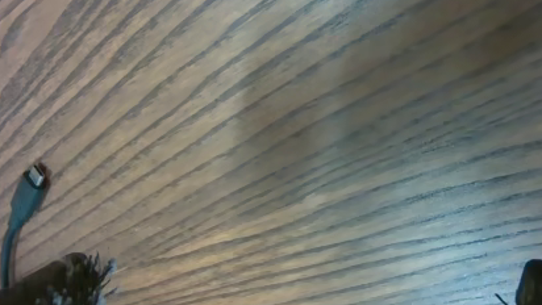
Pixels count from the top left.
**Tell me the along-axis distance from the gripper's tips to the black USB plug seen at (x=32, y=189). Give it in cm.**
Around 10.1 centimetres forward.

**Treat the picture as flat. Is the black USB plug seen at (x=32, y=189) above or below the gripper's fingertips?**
The black USB plug seen at (x=32, y=189) appears above the gripper's fingertips in the picture.

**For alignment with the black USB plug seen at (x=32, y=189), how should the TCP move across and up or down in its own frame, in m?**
You'd move 0.137 metres to the left and 0.044 metres down.

